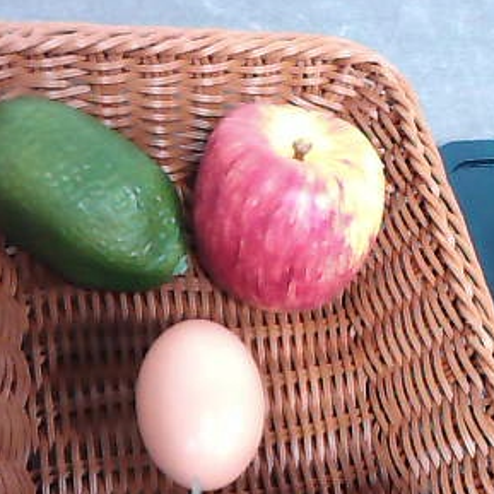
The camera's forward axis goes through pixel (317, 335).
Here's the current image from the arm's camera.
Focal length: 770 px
Determine the vector, in cm, from the camera's origin to the red apple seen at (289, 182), with components along x right, y down, z forward.

-0.9, -5.2, 26.1

